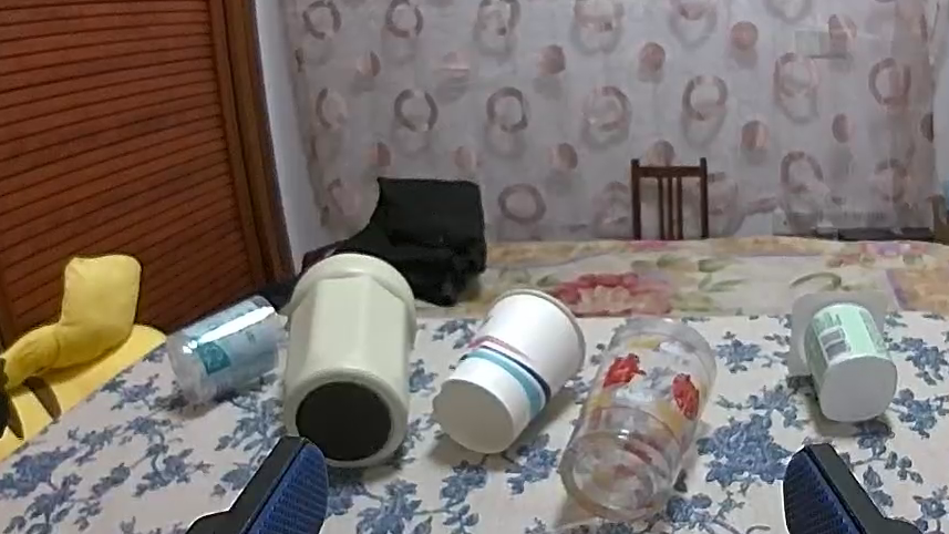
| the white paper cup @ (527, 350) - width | 5.4 cm |
